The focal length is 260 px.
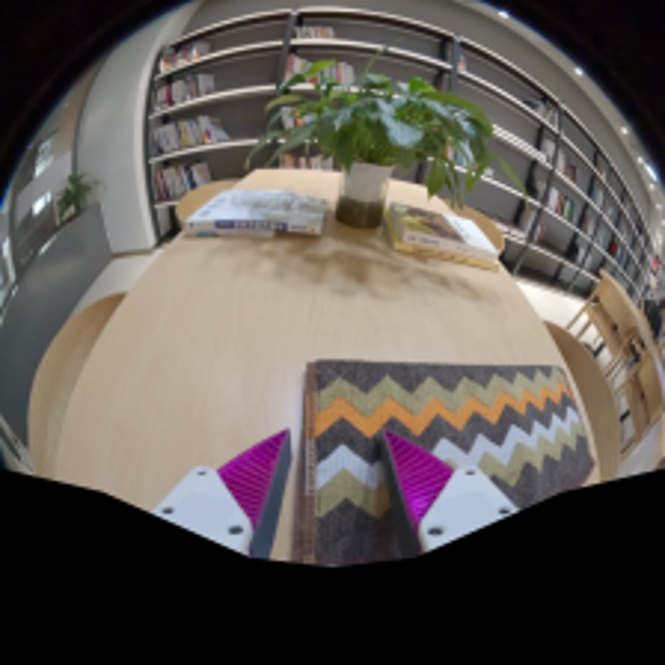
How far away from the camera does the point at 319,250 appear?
0.396 meters

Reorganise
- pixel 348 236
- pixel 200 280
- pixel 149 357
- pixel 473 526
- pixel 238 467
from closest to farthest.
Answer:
pixel 473 526
pixel 238 467
pixel 149 357
pixel 200 280
pixel 348 236

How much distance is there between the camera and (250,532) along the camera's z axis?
0.203ft

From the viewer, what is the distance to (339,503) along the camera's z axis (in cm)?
14.8

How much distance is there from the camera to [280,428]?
200 millimetres

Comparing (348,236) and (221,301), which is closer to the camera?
(221,301)

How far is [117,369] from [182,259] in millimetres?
218

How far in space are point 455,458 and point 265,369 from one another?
0.187 meters

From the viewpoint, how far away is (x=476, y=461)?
6.73 inches

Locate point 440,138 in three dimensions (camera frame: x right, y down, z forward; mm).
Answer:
(153, -275, 265)

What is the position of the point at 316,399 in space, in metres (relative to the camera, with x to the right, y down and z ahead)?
(-0.014, 0.054, 0.204)

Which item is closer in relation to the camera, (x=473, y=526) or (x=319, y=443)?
(x=473, y=526)

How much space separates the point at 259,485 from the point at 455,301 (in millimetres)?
342

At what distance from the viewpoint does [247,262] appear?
0.360 m

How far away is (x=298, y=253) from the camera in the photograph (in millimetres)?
384

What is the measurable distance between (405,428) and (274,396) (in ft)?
0.376

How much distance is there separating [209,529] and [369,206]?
50.5 cm

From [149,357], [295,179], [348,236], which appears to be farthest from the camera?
[295,179]

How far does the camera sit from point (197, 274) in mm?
333

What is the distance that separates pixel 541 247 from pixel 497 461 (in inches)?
101.96

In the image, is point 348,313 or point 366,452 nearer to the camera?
point 366,452

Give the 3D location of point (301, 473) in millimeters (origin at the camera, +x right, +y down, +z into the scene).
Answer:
(-24, 106, 173)

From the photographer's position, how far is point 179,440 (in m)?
0.178
